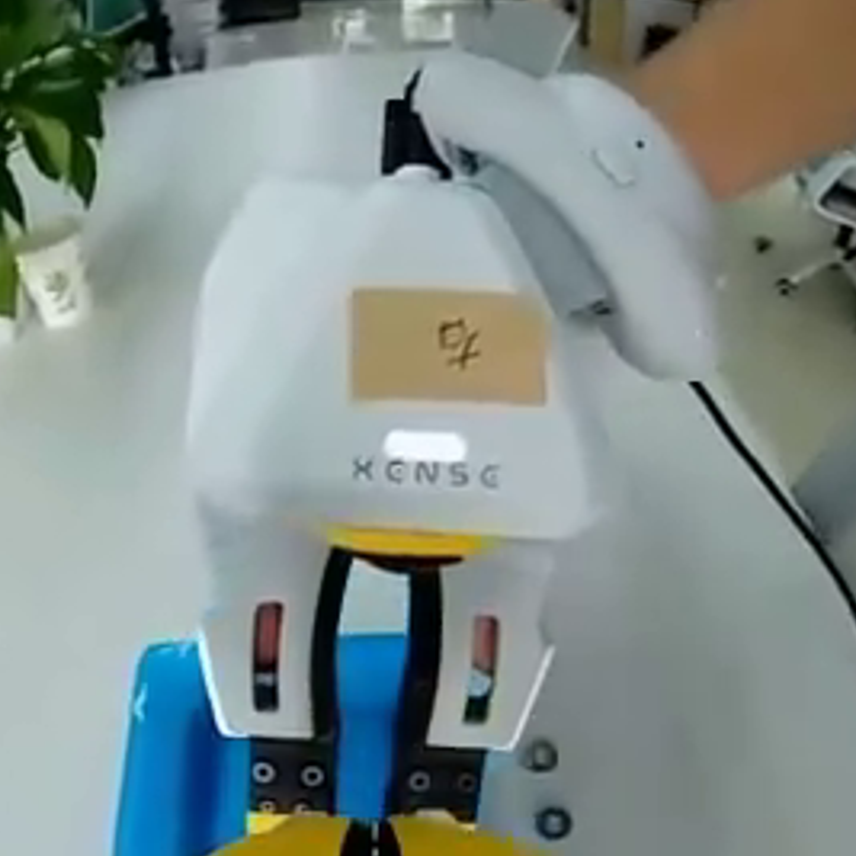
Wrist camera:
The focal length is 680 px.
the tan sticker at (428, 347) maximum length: 1 in
